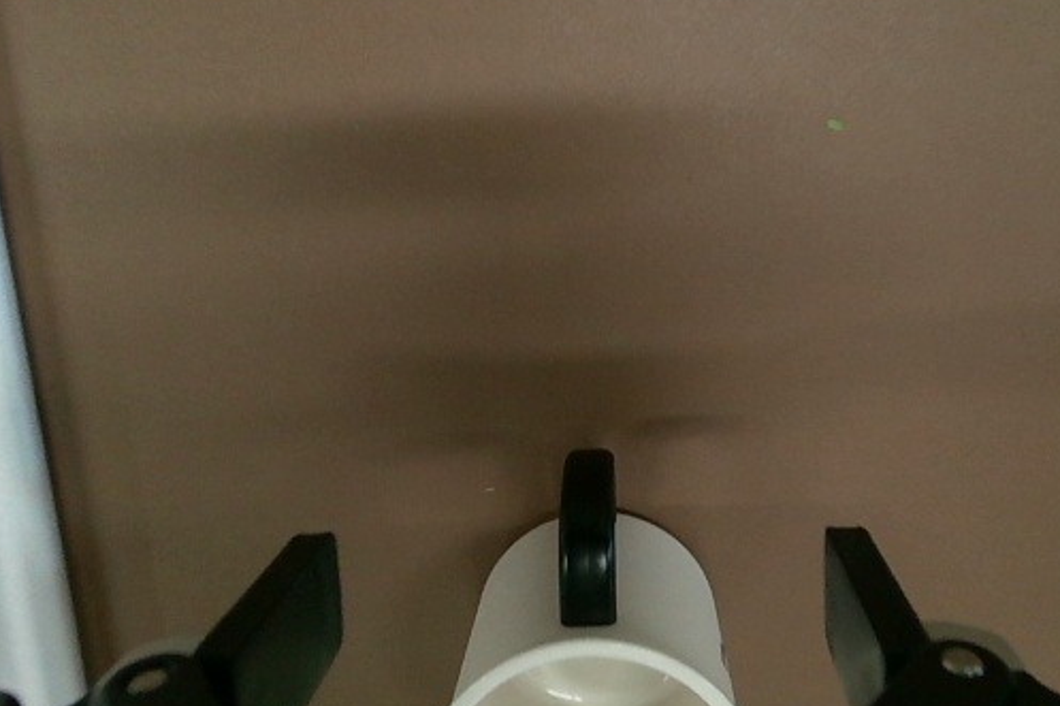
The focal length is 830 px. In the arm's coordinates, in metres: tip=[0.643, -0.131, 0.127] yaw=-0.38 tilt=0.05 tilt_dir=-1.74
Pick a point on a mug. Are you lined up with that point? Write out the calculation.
Mug: pixel (591, 679)
Going straight down, the gripper lands at: (598, 356)
Offset right in the image ≈ -0.006 m
Offset up in the image ≈ -0.126 m
Image right, in the arm's axes = (cos(yaw), sin(yaw)) = (cos(-0.38), sin(-0.38)) = (0.929, -0.371)
Image up, in the arm's axes = (-sin(yaw), cos(yaw)) = (0.371, 0.929)
Move = offset right × image right + offset up × image up = -0.006 × (0.929, -0.371) + (-0.126) × (0.371, 0.929) = (-0.052, -0.115) m
Target = tip + move = (0.643, -0.131) + (-0.052, -0.115) = (0.591, -0.246) m
Distance to move = √((-0.052)² + (-0.115)²) = 0.126 m
Lined up (within 0.02 m)? 0.126 ≥ 0.02, so no
